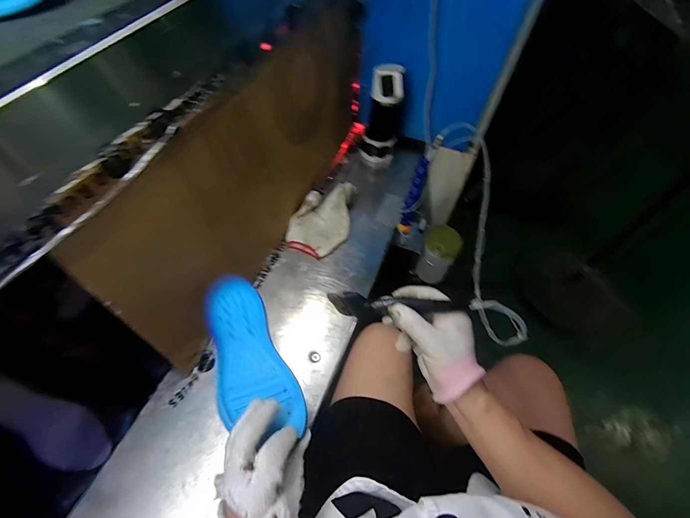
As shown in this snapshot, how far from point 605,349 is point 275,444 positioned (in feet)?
5.425

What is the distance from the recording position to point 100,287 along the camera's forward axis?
340mm

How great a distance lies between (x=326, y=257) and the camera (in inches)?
26.28

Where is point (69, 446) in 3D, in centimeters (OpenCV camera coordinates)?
(-38.4, 26.2, 48.4)

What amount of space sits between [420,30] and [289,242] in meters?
0.474

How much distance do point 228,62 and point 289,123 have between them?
0.574 feet

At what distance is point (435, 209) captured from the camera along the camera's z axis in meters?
0.969

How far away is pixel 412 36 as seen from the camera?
67.2cm

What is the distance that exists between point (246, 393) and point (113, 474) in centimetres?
23.7

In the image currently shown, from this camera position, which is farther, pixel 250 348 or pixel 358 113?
pixel 358 113

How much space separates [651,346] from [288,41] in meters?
1.691

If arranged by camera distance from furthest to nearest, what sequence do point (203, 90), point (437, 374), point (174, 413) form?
point (174, 413) → point (203, 90) → point (437, 374)

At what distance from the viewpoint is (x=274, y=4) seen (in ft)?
1.536

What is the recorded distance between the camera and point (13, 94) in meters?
0.240

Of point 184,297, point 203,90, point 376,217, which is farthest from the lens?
point 376,217

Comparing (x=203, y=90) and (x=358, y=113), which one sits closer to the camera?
(x=203, y=90)

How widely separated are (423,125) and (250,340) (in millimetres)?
619

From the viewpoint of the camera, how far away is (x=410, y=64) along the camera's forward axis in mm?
715

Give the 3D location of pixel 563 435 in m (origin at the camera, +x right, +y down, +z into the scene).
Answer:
(0.318, 0.257, 0.507)

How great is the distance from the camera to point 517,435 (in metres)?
0.341

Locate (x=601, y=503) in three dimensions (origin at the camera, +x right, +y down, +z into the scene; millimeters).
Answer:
(235, 224, 319)

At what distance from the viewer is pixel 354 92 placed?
813 millimetres

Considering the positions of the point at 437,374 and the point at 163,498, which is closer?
the point at 437,374
